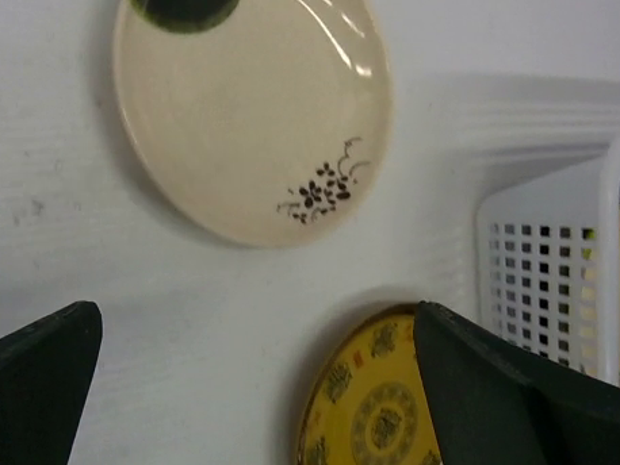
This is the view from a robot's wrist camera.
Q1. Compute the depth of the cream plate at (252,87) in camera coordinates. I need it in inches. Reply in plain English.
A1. Along the camera's viewing axis, the cream plate at (252,87) is 9.8 inches out.

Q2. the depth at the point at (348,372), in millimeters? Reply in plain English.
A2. The estimated depth of the point at (348,372) from the camera is 287 millimeters.

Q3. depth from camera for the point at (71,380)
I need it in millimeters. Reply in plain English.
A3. The depth of the point at (71,380) is 124 millimeters.

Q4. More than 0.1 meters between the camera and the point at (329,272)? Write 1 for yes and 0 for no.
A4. 1

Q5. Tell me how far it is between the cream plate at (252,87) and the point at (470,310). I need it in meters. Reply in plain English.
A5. A string stretched from the cream plate at (252,87) to the point at (470,310) would measure 0.209 meters.

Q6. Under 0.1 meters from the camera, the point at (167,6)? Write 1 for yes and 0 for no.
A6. 0

